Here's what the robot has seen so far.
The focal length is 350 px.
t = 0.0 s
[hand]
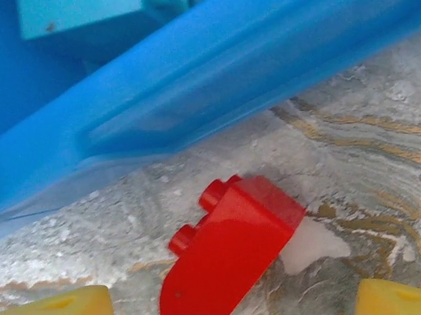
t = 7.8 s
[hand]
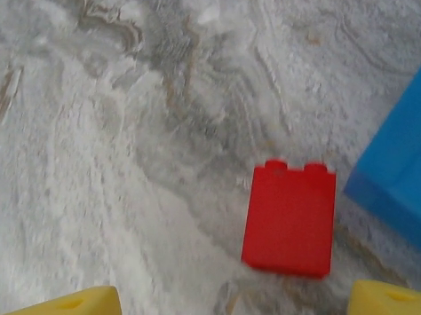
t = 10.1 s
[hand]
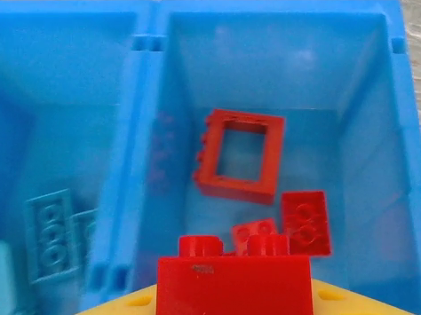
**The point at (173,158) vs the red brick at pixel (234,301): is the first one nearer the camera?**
No

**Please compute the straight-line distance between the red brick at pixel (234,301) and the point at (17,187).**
29.1 centimetres

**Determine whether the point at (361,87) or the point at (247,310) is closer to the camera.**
The point at (247,310)

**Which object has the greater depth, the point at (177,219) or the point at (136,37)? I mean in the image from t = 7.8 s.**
The point at (136,37)

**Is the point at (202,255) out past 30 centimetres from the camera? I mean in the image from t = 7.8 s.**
No

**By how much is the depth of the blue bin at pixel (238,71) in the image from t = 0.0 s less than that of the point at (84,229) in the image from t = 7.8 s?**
11.6 centimetres

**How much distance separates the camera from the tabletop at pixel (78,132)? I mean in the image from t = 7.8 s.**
20.3 centimetres

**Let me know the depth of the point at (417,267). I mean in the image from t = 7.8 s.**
13.7 centimetres

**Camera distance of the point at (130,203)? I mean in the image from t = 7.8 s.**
17.9 centimetres

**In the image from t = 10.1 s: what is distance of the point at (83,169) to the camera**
30.4 centimetres

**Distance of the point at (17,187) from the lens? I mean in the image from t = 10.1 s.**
30.3 centimetres

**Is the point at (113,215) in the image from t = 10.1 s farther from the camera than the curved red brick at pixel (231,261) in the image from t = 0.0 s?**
Yes

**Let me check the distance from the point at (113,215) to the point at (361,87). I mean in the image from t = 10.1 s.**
18.5 centimetres

